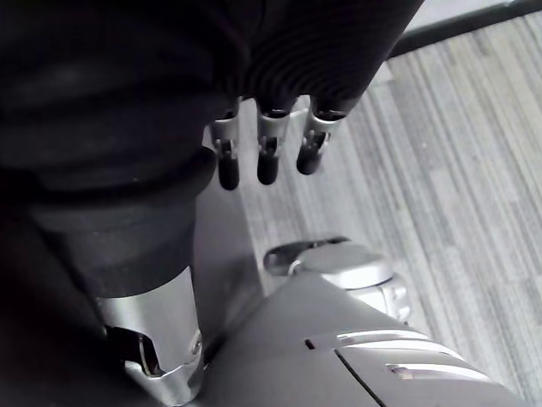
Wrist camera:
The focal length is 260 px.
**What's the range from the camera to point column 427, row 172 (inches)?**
22.3 inches

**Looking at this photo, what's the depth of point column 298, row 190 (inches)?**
23.6 inches

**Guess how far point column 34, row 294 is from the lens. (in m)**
0.068 metres

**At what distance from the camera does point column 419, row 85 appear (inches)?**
24.2 inches

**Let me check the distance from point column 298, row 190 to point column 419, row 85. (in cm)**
36.6 centimetres

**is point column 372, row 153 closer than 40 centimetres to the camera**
No

